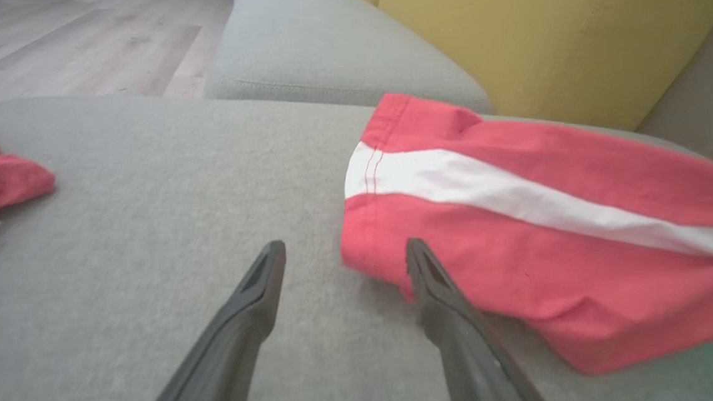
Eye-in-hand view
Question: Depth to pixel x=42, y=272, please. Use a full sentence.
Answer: Measured from the camera, pixel x=42, y=272 is 0.140 metres away.

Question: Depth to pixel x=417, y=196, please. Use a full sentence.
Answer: Measured from the camera, pixel x=417, y=196 is 0.166 metres away.

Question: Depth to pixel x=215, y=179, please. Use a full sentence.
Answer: Measured from the camera, pixel x=215, y=179 is 0.213 metres away.

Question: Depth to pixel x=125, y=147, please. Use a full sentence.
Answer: Measured from the camera, pixel x=125, y=147 is 0.231 metres away.

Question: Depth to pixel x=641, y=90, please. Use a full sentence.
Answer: Measured from the camera, pixel x=641, y=90 is 0.603 metres away.

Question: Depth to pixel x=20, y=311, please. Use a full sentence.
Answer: Measured from the camera, pixel x=20, y=311 is 0.124 metres away.

